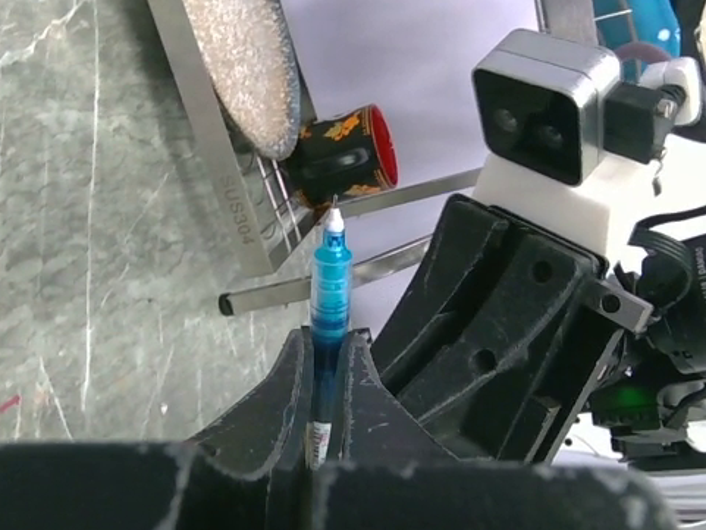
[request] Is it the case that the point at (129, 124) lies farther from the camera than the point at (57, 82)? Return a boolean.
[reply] true
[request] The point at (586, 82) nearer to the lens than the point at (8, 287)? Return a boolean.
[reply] true
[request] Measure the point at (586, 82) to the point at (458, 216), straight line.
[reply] 6 centimetres
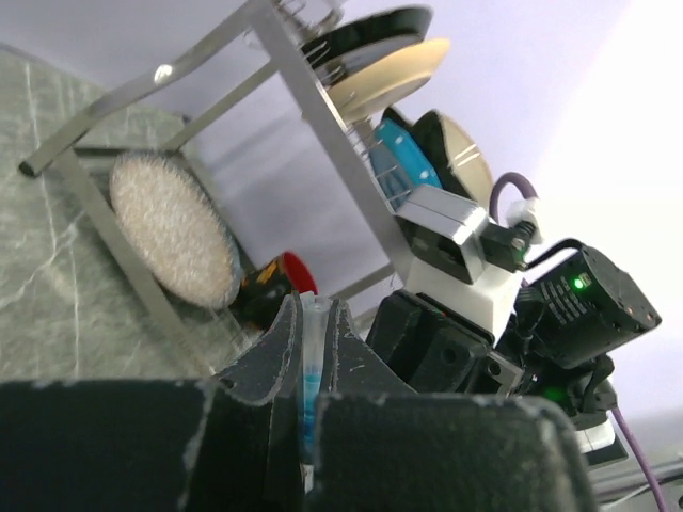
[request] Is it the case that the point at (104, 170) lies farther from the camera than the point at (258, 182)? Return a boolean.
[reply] false
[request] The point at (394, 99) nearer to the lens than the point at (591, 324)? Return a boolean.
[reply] false
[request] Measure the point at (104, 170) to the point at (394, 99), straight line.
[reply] 40 centimetres
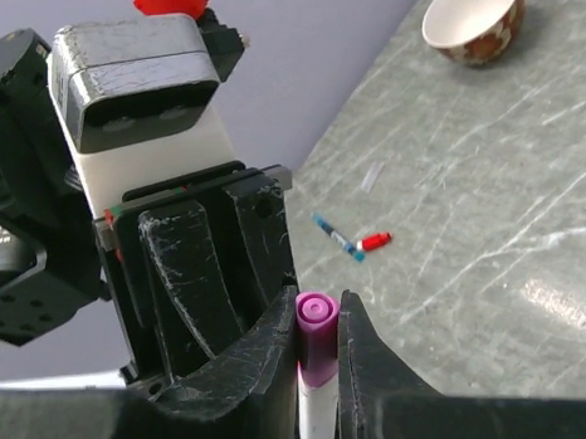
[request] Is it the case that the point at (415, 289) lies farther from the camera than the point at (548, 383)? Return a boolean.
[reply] true
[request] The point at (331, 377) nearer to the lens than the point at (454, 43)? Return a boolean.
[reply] true
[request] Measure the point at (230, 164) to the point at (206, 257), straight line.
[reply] 4 centimetres
